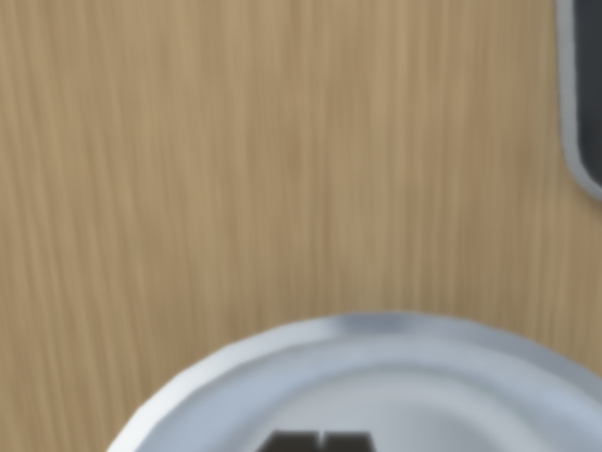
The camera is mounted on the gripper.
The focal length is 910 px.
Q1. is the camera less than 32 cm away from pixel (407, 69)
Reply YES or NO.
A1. YES

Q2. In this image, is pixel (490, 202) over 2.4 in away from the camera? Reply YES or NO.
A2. YES

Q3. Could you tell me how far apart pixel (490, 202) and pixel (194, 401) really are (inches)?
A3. They're about 2.1 in apart.

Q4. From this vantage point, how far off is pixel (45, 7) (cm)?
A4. It's about 14.1 cm away.

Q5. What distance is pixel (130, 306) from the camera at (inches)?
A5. The depth is 6.2 in.

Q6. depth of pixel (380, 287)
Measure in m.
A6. It's about 0.148 m away.

